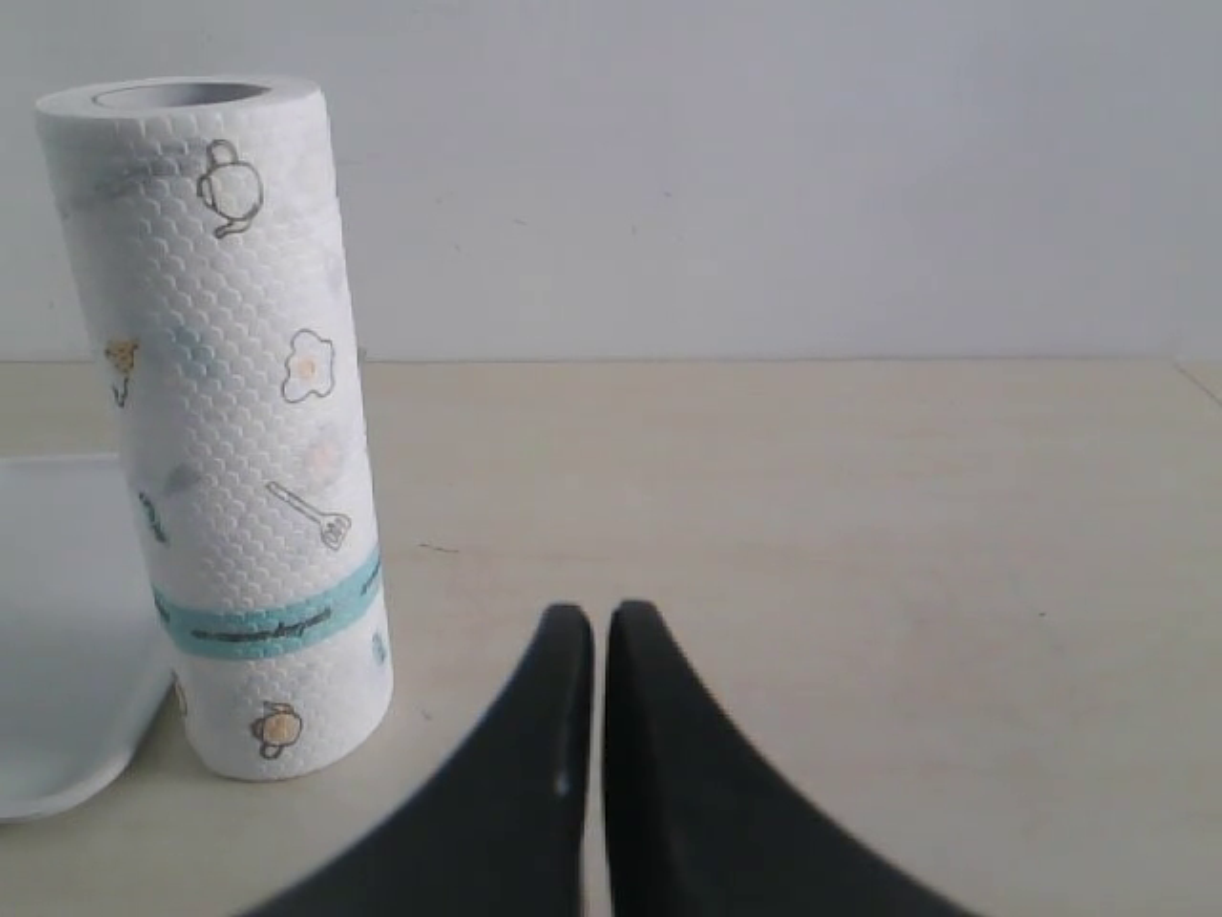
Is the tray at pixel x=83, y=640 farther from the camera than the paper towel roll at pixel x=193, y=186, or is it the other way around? The tray
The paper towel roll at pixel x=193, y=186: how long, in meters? Approximately 0.254 meters
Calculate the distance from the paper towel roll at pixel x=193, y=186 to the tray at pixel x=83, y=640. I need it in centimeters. Approximately 26.9 centimeters
